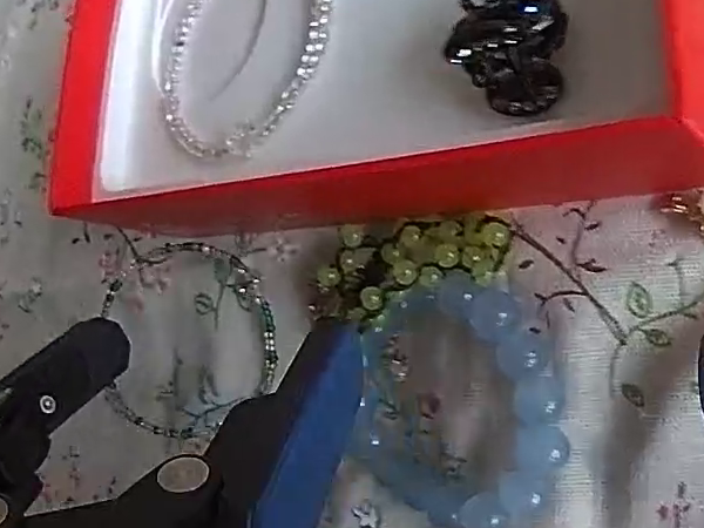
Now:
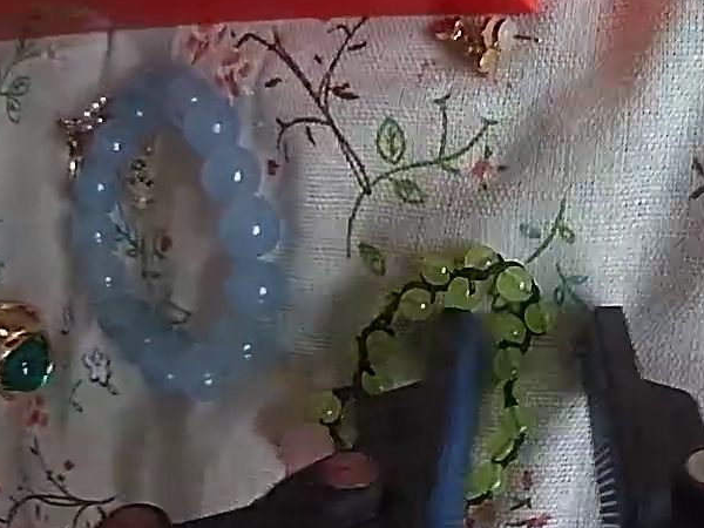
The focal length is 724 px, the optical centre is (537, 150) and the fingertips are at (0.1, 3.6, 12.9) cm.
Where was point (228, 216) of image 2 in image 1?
[521, 389]
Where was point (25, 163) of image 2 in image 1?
[266, 347]
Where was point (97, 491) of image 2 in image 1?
out of view
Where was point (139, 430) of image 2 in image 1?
out of view
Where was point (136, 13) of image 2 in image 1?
[381, 214]
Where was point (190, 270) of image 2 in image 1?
[459, 425]
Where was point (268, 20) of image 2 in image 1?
[505, 209]
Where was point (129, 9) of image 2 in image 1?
[378, 213]
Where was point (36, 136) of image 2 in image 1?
[277, 322]
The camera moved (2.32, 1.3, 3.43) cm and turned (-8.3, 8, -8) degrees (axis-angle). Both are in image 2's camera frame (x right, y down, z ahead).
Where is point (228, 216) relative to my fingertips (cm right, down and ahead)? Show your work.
In image 1: (521, 389)
Lens distortion: too large to triangulate
Depth by eye ~ 13.1 cm
Right of the camera ~ -6.0 cm
Down from the camera ~ 1.3 cm
From the fingertips = (right, down, depth) - fingertips = (-6.0, 1.3, 13.1) - (0.1, 3.6, 12.9) = (-6.1, -2.3, 0.2) cm
Between the fingers? no
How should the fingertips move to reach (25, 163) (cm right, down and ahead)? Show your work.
In image 1: (266, 347)
Lens distortion: too large to triangulate
Depth by eye ~ 15.9 cm
Right of the camera ~ -13.8 cm
Down from the camera ~ 0.4 cm
From the fingertips = (right, down, depth) - fingertips = (-13.8, 0.4, 15.9) - (0.1, 3.6, 12.9) = (-13.9, -3.2, 3.0) cm
Between the fingers? no
